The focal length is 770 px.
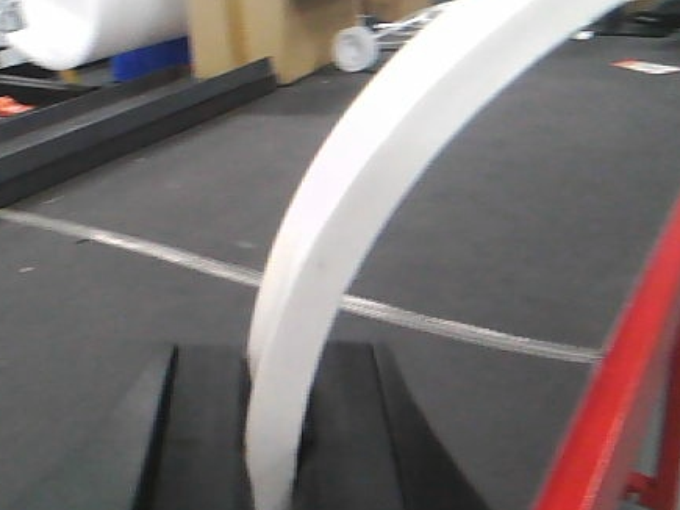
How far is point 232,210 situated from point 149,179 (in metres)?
0.18

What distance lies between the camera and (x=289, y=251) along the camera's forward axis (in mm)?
99

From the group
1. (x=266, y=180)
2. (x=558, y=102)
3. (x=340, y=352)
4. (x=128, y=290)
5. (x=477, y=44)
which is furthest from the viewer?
(x=558, y=102)

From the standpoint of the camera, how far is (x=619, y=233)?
3.254 feet

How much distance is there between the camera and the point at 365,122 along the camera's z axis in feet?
0.31

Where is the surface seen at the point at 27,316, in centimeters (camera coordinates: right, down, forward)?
(-34.9, 7.0, 84.7)

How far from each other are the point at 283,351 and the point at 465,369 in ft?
2.15

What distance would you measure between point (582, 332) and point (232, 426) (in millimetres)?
748

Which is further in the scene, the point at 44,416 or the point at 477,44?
the point at 44,416

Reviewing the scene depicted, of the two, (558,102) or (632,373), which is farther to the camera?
(558,102)

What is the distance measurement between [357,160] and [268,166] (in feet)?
3.61

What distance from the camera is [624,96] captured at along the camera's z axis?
1501 millimetres

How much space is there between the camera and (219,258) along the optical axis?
3.120ft

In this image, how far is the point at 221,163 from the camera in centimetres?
121.2

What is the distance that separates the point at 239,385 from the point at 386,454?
23mm

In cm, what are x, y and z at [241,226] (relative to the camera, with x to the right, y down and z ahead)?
(-13.0, -3.8, 101.7)

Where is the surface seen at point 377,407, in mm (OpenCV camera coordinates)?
(5, 19, 102)

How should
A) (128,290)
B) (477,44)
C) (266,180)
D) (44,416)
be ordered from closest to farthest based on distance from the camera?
(477,44) → (44,416) → (128,290) → (266,180)

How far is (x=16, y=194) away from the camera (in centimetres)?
108.8

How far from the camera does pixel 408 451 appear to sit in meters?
0.10

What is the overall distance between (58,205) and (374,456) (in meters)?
1.07

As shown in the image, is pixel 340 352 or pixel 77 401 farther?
pixel 77 401

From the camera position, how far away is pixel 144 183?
1.13 m
